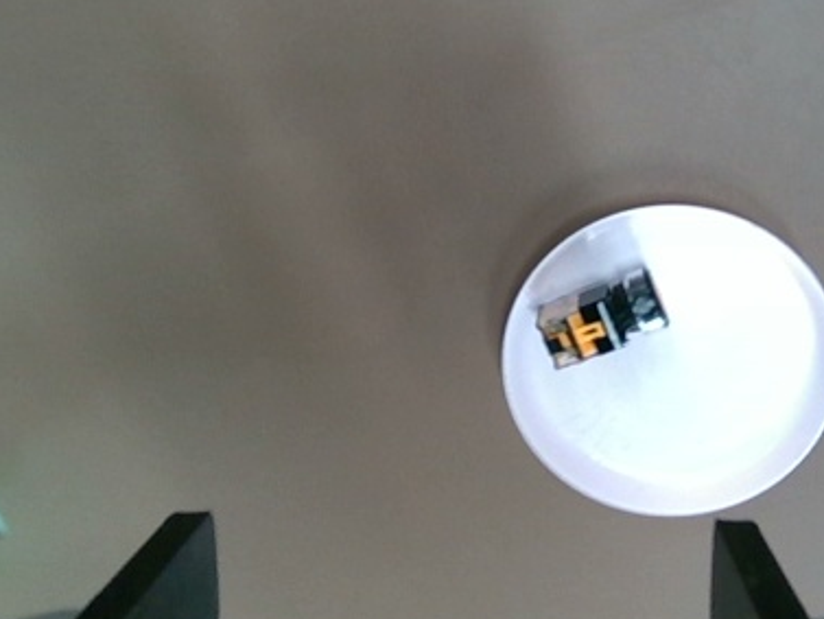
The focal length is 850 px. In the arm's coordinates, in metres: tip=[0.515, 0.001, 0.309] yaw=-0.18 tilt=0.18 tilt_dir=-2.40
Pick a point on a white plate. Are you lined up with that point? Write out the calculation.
White plate: at (685, 423)
Where the gripper would land: (562, 193)
Gap right in the image ≈ 0.071 m
Gap up in the image ≈ -0.134 m
Image right, in the arm's axes = (cos(yaw), sin(yaw)) = (cos(-0.18), sin(-0.18)) = (0.984, -0.179)
Image up, in the arm's axes = (-sin(yaw), cos(yaw)) = (0.179, 0.984)
Move = gap right · image right + gap up · image up = 0.071 · (0.984, -0.179) + (-0.134) · (0.179, 0.984) = (0.046, -0.145) m
New position = tip + move = (0.515, 0.001) + (0.046, -0.145) = (0.561, -0.144) m
Length of the move = √(0.046² + (-0.145)²) = 0.152 m
Lined up (within 0.02 m)? 0.152 ≥ 0.02, so no
